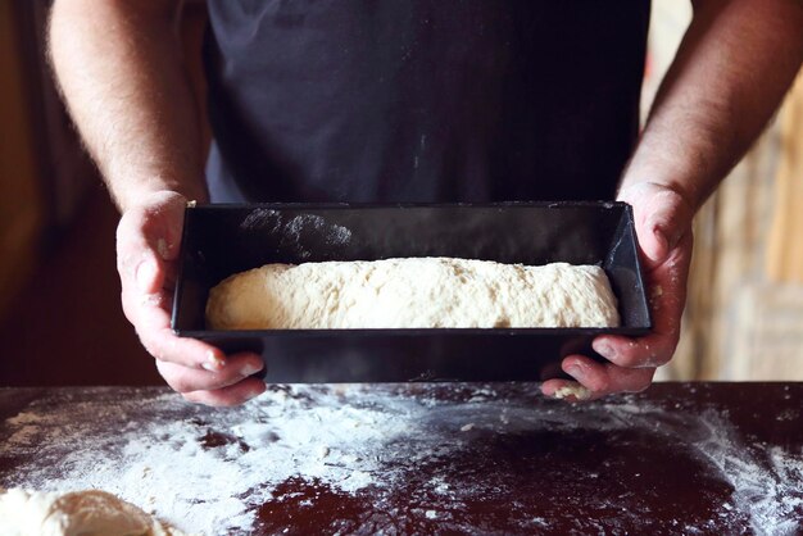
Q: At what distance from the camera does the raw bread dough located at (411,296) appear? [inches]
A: 32.5in
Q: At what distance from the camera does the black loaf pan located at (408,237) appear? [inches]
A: 34.5in
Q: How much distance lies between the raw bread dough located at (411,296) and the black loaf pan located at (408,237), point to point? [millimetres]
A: 62mm
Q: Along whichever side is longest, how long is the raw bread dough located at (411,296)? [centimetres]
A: 25.1cm
